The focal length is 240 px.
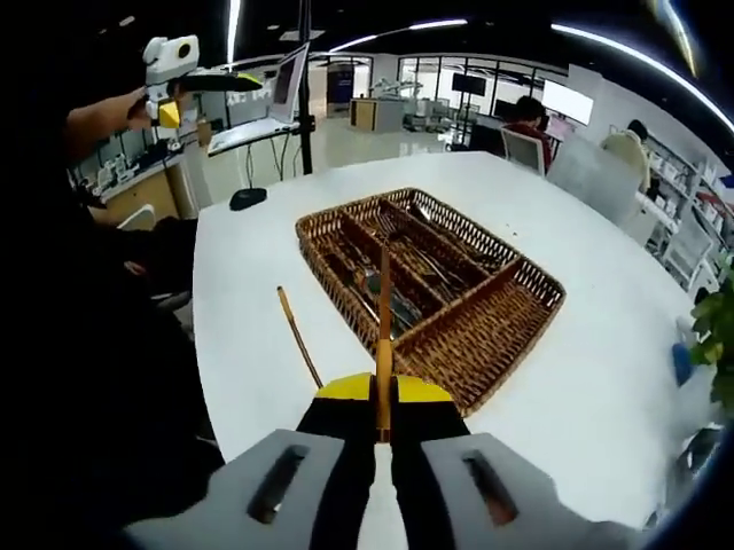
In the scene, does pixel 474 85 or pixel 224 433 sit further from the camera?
pixel 474 85

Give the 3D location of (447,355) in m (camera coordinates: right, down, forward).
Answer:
(0.075, 0.102, 0.255)

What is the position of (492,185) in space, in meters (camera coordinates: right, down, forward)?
(0.345, -0.254, 0.668)

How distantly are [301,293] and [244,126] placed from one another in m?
0.76

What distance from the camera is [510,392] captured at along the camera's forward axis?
21.9 cm

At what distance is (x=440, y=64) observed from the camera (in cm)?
459.1

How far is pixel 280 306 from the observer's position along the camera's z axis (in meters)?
0.30

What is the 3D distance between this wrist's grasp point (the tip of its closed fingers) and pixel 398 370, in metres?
0.09

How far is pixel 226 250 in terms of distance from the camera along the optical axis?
0.39 metres

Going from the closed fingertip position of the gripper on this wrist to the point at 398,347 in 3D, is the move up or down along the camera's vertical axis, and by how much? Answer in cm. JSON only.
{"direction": "down", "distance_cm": 2.3}

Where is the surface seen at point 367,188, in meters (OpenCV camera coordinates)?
(-0.035, -0.194, 0.578)

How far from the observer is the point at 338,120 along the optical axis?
19.856ft

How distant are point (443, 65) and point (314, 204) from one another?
6.81 m

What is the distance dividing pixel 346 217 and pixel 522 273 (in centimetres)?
29.6

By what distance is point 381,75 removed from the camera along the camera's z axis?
5152 millimetres

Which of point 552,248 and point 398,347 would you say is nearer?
point 398,347

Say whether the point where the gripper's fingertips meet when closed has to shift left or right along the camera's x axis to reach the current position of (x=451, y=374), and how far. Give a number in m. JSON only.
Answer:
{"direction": "right", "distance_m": 0.064}

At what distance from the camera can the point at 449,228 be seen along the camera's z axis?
43.6 centimetres

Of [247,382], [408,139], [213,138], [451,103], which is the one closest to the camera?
[247,382]

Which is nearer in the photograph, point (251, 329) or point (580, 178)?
point (251, 329)

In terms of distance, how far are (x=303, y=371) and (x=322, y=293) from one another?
116 millimetres

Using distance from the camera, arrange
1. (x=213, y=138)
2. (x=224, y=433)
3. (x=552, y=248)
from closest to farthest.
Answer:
(x=224, y=433) < (x=552, y=248) < (x=213, y=138)

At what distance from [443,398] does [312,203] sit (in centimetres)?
50.4

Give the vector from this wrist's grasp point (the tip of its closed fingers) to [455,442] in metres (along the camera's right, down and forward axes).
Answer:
(0.010, -0.005, -0.075)

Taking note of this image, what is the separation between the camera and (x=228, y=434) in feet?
0.55

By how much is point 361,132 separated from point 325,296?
547.8 cm

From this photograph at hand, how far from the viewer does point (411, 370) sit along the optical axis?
0.19 m
